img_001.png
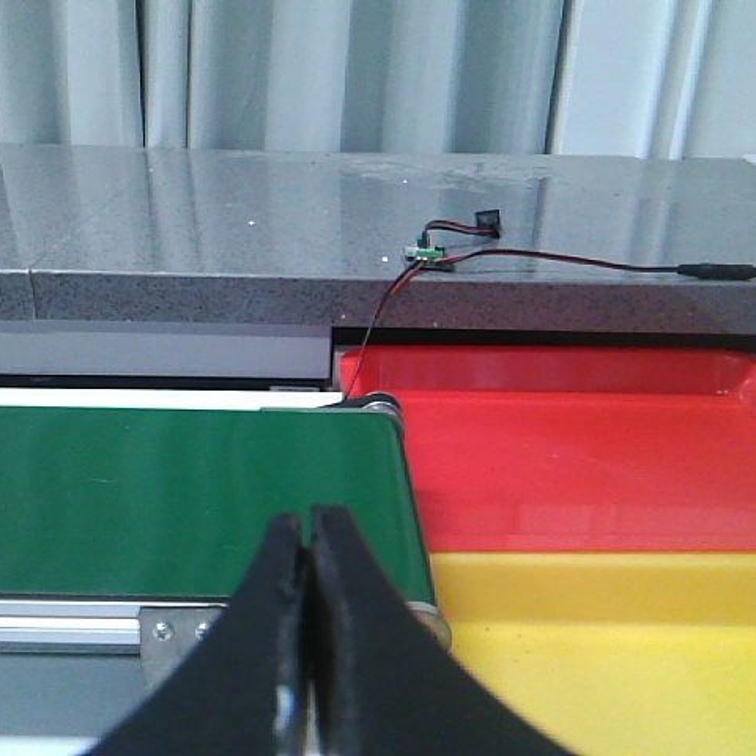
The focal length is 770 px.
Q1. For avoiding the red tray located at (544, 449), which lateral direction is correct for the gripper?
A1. left

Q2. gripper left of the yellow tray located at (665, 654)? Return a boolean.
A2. true

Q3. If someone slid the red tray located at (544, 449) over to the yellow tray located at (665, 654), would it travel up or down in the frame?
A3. down

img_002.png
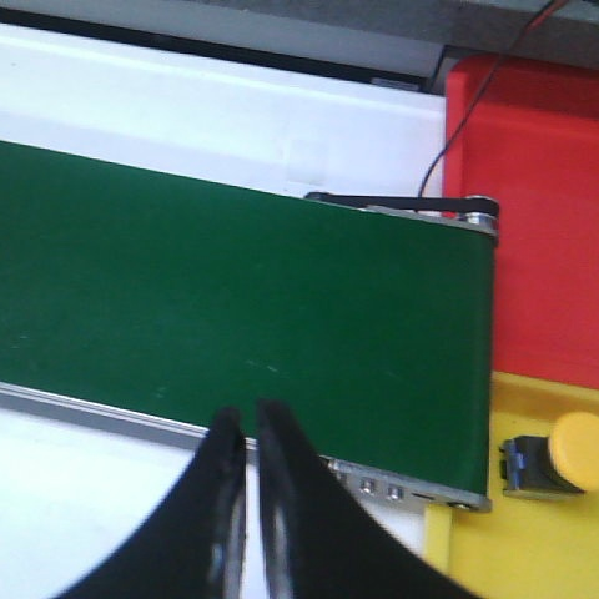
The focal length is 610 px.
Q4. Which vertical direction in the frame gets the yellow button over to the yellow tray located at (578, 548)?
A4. down

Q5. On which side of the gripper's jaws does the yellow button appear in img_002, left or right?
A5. right

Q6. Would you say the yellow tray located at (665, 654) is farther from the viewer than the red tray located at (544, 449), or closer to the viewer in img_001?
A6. closer

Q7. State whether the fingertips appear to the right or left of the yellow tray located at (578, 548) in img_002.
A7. left

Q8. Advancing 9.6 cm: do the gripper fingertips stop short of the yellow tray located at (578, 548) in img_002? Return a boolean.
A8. true

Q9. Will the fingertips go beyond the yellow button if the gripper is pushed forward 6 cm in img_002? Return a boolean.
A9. false

